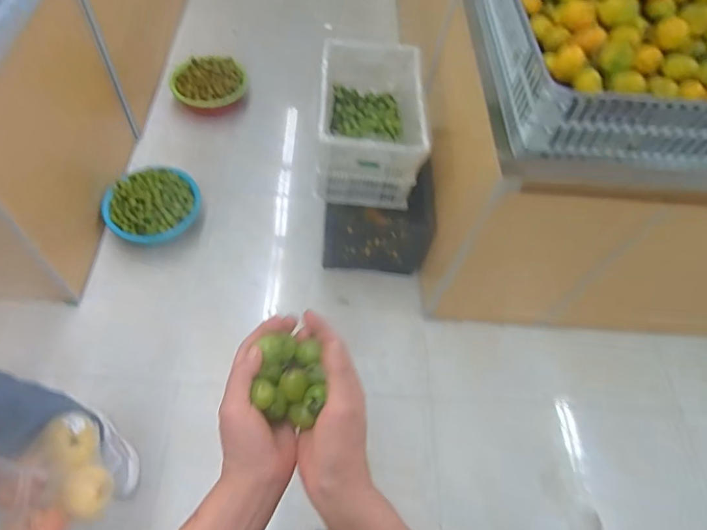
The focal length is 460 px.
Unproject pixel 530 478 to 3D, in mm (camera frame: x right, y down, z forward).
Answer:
(489, 598, 1330)

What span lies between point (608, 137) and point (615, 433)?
947mm

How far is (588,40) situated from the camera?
0.893 m

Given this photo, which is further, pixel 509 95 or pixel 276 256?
pixel 276 256

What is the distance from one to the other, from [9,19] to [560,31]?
1.321 m

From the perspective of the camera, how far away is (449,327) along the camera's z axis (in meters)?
1.543

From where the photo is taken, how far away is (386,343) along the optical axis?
1592 mm

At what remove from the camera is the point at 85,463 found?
0.844 meters

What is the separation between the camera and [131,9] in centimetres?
179.5

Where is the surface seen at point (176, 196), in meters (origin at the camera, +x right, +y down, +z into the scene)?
(-0.643, -0.248, 1.599)

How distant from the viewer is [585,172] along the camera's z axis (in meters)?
1.286

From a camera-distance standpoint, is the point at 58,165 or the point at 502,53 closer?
the point at 502,53

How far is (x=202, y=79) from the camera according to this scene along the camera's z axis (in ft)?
6.318

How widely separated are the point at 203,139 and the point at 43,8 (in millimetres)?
799

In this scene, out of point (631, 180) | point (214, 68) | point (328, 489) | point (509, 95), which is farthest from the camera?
point (214, 68)

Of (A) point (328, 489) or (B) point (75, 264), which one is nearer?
(A) point (328, 489)

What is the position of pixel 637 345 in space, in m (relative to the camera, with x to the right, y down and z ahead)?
(0.956, 0.273, 1.645)

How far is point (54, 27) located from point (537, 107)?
4.441 feet

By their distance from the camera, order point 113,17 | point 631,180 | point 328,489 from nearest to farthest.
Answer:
point 328,489, point 631,180, point 113,17

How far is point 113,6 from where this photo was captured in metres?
1.711

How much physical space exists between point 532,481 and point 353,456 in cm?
117.5

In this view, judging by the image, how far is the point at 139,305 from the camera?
4.913ft

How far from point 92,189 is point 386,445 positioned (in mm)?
1315
